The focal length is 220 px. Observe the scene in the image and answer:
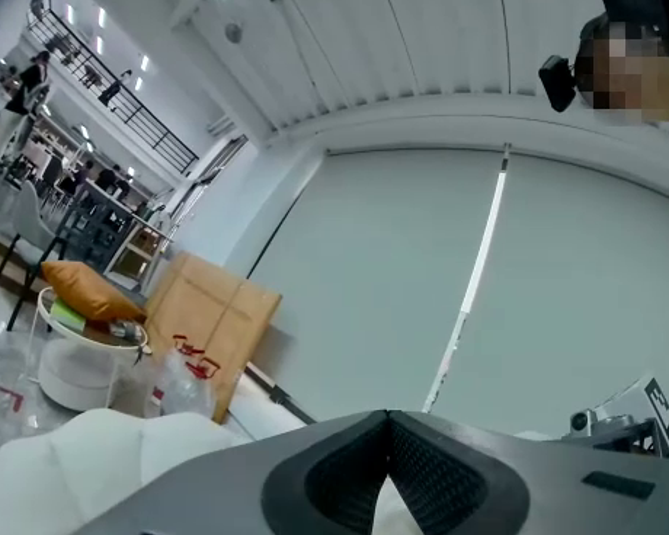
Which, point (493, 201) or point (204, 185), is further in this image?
point (204, 185)

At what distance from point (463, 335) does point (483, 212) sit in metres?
0.794

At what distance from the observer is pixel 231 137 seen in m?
7.254

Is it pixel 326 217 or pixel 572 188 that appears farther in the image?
pixel 326 217

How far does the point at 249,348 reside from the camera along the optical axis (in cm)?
121.1

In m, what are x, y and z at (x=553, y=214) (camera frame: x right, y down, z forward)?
(1.269, -0.384, 0.923)

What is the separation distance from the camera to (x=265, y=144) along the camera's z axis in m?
3.129

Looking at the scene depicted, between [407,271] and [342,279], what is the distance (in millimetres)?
443

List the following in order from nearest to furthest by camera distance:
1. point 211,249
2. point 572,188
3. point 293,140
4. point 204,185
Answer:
point 572,188, point 211,249, point 293,140, point 204,185

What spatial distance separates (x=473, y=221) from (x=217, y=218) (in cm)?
270.3

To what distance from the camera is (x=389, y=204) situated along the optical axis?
161.0 cm

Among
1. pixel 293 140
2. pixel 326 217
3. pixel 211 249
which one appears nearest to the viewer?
pixel 326 217

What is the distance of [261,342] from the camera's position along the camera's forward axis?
159.4cm

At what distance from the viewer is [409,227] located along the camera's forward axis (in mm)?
1399

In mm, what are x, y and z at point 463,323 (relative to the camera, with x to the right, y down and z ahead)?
(626, 266, 932)

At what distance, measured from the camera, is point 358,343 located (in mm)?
1182

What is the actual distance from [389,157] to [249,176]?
5.965ft

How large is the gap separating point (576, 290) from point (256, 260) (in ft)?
7.982

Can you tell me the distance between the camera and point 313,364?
1269mm

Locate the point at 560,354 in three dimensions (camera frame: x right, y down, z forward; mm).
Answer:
(996, 359, 608)

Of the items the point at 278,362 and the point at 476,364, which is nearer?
the point at 476,364

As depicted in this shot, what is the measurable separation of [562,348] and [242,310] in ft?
5.896

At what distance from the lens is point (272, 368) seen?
4.661ft
